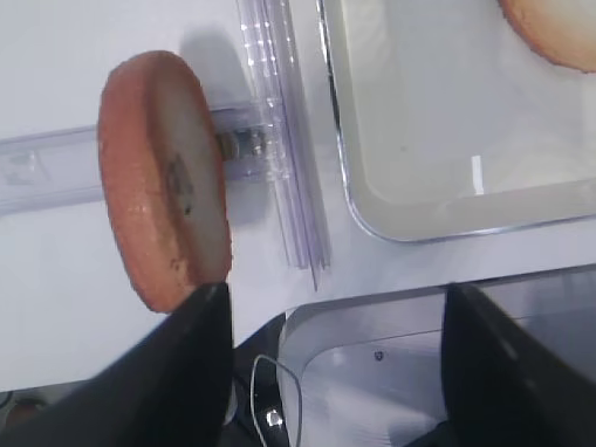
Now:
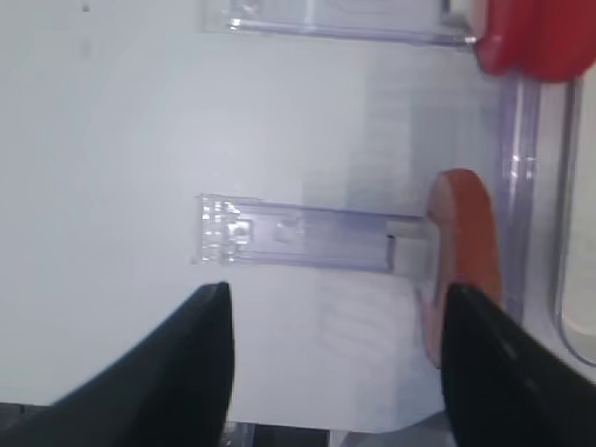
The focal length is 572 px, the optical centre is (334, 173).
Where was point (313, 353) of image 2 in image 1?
[104, 297]
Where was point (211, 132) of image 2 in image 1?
out of view
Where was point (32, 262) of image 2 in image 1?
out of view
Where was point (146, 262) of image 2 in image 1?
out of view
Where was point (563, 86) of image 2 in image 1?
out of view
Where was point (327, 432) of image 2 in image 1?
hidden
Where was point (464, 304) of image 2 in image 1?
on the gripper
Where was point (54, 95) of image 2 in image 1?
out of view
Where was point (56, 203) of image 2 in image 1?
out of view
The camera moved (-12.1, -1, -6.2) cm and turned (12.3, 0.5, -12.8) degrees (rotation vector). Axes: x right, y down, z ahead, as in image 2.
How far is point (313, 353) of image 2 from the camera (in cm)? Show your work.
In image 1: (104, 297)
Lens distortion: small
Corrected for the turn = (104, 297) rotated by (-12.3, -0.5, 12.8) degrees = (46, 373)
Shift in x = 46 - 313 = -267 px
Pixels from centre = 46 - 334 = -288 px
Depth = (focal length * move right - pixels from centre * move ahead) / shift = (572 * (-12.1) - (-288) * (-6.2)) / (-267) = (-6921.2 - 1785.6) / (-267) = -8706.8 / (-267) = 32.6 cm
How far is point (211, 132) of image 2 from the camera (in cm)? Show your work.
In image 1: out of view, so can't triangulate
Depth ~ 31.8 cm
